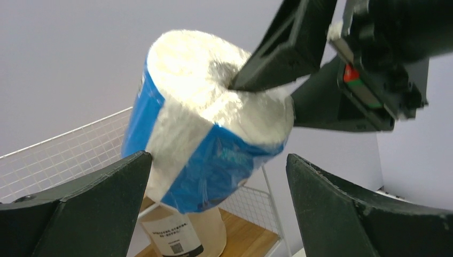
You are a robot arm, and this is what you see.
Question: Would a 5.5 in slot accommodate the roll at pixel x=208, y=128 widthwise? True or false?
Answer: true

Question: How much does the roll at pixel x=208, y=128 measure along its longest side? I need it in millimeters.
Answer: 136

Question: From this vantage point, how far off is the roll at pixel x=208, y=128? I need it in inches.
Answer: 4.7

